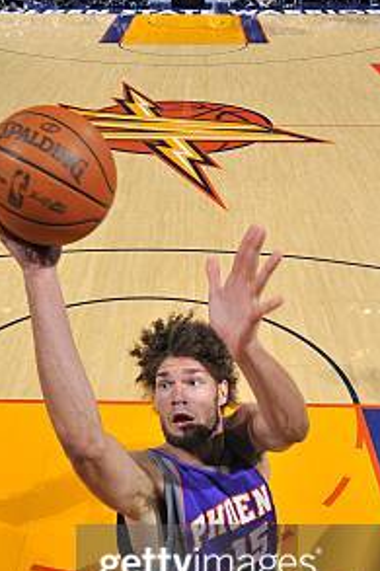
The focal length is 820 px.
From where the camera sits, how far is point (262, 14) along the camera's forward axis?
2108cm

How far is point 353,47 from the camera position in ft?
54.5

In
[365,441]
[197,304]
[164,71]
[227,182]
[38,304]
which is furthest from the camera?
[164,71]

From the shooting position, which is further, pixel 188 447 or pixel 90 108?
pixel 90 108

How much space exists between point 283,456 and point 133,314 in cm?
214

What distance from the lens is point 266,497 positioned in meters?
2.41

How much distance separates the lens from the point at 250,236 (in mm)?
2122

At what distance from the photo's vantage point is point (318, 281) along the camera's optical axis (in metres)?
7.07

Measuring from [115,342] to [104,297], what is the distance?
2.54 feet

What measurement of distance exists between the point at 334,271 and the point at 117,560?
3873 mm

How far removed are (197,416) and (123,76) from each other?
12061 millimetres

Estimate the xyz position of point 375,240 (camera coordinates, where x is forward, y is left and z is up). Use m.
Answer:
(7.95, -1.75, 0.41)

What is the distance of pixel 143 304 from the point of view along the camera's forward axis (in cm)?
660

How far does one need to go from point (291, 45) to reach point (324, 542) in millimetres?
14188

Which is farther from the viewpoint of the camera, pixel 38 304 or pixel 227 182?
pixel 227 182

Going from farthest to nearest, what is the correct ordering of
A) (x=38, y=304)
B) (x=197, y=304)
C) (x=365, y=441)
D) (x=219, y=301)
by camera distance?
(x=197, y=304) → (x=365, y=441) → (x=219, y=301) → (x=38, y=304)

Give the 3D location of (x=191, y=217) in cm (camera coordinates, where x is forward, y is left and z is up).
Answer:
(843, -2, 67)

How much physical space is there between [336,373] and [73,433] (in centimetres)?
401

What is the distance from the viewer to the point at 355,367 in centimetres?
573

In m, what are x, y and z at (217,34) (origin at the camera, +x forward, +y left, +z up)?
(18.14, -0.56, 5.25)

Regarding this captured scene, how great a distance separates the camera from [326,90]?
1342 cm

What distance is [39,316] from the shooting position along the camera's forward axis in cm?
180

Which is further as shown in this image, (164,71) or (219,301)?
(164,71)
